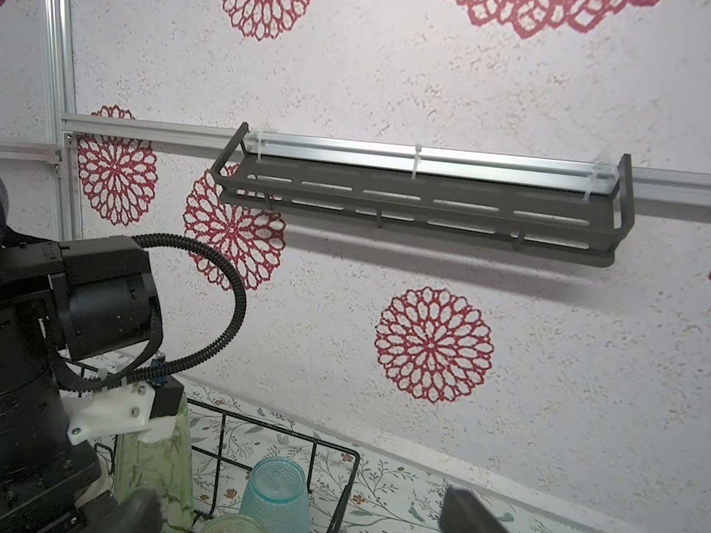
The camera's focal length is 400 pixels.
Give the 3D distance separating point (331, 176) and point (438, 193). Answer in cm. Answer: 14.6 centimeters
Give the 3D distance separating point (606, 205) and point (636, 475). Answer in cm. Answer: 34.1 centimeters
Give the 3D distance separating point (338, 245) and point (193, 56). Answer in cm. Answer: 38.0 centimeters
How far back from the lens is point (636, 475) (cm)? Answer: 56.0 centimeters
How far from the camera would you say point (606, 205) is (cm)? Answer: 48.6 centimeters
